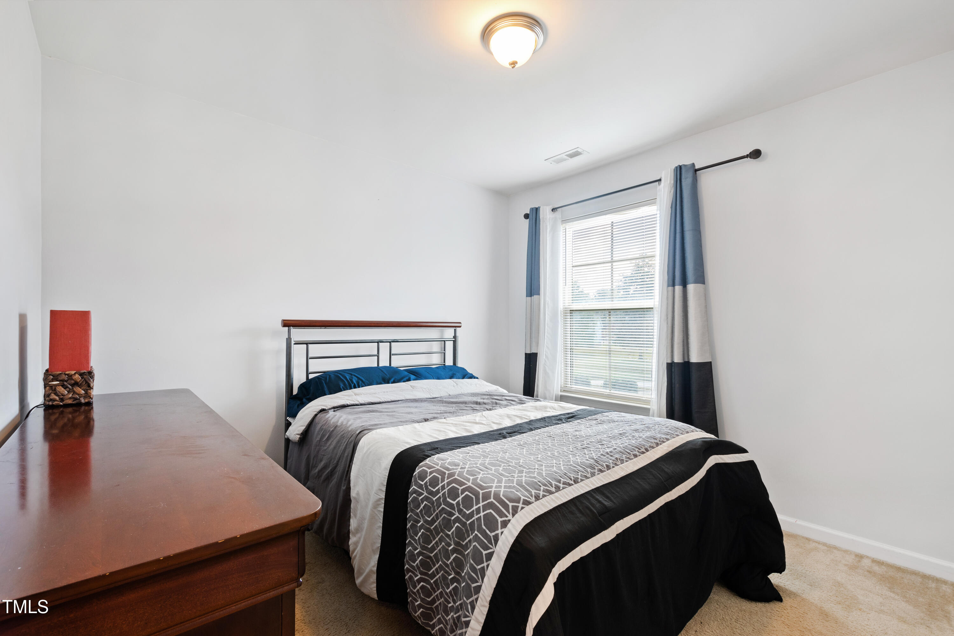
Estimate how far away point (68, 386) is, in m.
1.417
